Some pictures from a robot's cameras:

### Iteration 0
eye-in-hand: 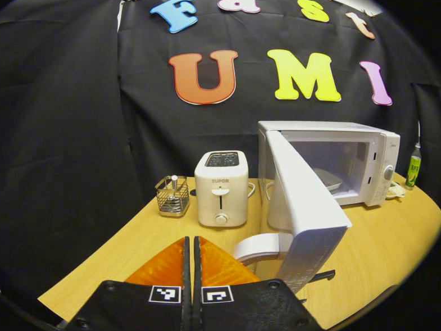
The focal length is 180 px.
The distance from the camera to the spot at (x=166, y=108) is 28.1 inches.
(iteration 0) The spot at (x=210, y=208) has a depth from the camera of 15.6 inches.

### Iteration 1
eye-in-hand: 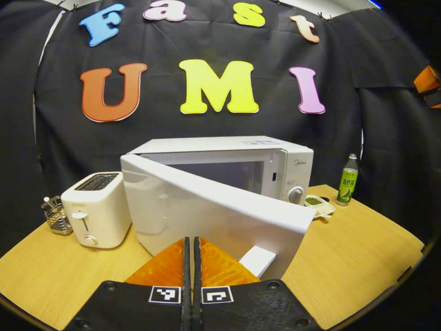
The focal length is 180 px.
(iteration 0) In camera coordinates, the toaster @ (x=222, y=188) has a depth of 14.7 inches.
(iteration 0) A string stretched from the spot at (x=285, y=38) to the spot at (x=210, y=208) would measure 35.0 inches.
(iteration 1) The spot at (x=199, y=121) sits 27.7 inches from the camera.
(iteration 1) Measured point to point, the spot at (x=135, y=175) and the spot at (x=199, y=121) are 19.9 inches apart.
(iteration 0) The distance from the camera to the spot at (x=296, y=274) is 4.0 inches.
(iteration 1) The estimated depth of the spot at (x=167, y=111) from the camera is 26.1 inches.
